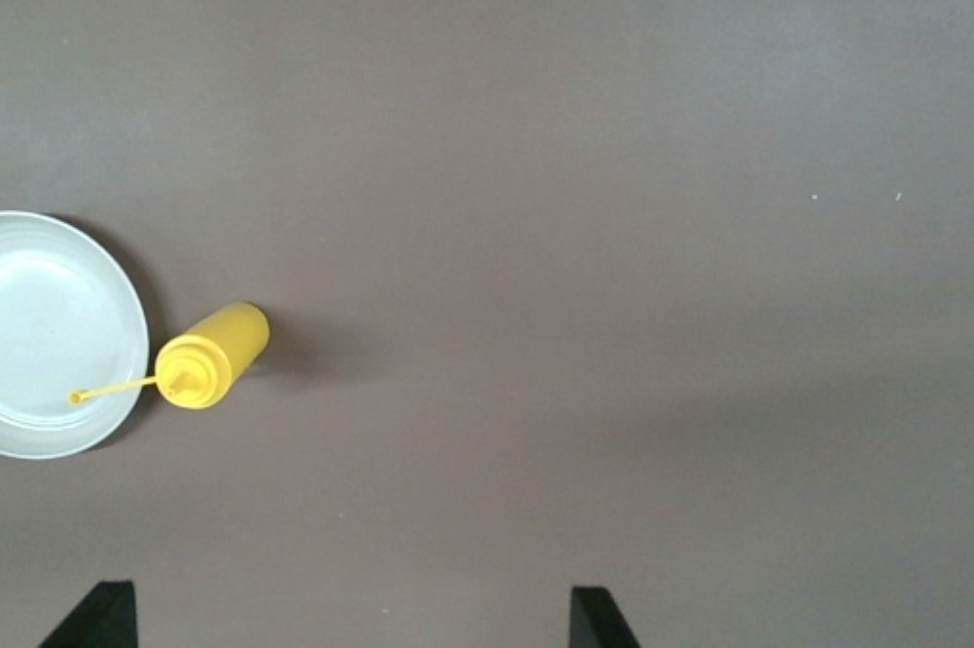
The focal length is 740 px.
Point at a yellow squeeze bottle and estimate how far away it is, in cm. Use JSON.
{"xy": [213, 356], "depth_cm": 45.7}
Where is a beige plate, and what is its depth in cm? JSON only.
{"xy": [22, 331], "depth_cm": 59.8}
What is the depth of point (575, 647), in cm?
14.0
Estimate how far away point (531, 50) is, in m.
0.56
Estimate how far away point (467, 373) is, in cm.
60.2
